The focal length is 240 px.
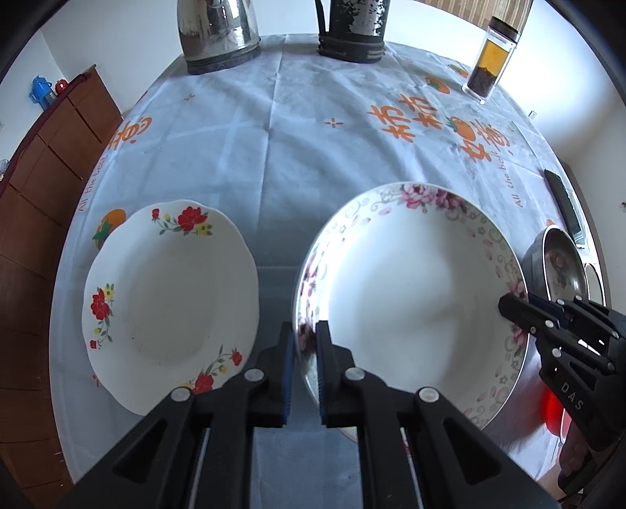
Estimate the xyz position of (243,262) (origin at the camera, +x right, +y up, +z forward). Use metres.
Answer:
(-0.044, 0.004, 0.164)

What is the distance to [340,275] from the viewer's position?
0.15 m

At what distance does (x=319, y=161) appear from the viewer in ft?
0.75

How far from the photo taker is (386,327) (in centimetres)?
14.6

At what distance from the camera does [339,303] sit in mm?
144

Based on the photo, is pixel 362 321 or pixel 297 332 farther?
pixel 362 321

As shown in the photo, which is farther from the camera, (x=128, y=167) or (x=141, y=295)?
(x=128, y=167)

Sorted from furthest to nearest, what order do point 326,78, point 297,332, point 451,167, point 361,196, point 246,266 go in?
point 326,78
point 451,167
point 246,266
point 361,196
point 297,332

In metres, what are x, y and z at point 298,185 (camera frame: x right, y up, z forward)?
(-0.008, 0.077, 0.217)

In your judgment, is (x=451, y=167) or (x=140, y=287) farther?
(x=451, y=167)

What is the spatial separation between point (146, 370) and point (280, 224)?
6.84 inches

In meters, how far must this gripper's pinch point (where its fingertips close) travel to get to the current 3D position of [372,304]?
0.05

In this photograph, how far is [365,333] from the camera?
144mm

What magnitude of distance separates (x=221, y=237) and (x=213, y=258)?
0.73 inches

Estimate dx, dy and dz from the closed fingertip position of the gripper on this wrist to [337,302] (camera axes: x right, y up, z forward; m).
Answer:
(0.019, 0.014, 0.013)

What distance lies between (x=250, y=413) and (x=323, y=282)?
8.9cm

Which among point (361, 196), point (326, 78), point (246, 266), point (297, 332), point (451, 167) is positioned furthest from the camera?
point (326, 78)

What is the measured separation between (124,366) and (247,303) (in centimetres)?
13.1

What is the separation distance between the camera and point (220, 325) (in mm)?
166

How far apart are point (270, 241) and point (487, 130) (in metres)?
0.41

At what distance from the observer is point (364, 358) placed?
0.458 ft

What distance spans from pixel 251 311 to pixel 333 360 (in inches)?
3.18

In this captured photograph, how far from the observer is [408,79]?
1.006 feet

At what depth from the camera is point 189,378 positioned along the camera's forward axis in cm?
14.8

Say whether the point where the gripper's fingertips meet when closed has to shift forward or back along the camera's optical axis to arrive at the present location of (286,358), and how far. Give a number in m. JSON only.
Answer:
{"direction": "back", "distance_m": 0.041}

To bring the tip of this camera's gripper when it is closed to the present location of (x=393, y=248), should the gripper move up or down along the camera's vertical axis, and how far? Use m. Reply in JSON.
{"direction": "up", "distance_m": 0.048}

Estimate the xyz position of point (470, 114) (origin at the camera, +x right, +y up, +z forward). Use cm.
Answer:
(29.2, 27.2, 28.4)
